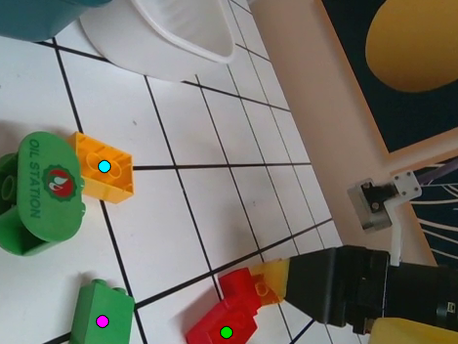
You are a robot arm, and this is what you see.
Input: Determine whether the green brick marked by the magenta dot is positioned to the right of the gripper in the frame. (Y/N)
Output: N
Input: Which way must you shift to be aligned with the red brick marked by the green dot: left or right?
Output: right
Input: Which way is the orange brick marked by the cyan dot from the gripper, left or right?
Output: left
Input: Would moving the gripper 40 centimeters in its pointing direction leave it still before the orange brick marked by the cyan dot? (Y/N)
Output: N
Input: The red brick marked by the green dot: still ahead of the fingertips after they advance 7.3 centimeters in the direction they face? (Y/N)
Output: Y
